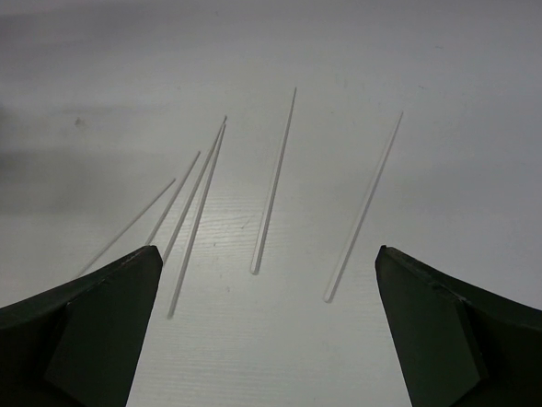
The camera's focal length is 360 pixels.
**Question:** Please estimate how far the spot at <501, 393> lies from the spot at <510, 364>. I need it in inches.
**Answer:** 0.3 in

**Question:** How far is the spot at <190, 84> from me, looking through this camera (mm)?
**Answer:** 471 mm

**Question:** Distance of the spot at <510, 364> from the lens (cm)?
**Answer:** 6.6 cm

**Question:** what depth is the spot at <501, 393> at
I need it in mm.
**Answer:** 69 mm

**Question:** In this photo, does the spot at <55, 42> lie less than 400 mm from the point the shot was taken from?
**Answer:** no

